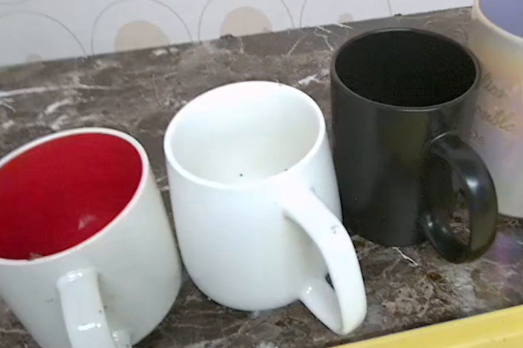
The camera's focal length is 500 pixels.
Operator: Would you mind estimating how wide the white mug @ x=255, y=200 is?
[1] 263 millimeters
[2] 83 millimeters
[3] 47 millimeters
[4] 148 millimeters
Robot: 2
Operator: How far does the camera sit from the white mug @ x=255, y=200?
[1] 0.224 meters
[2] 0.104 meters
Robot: 1
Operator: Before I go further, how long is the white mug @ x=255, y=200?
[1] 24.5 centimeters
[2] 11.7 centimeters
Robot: 2
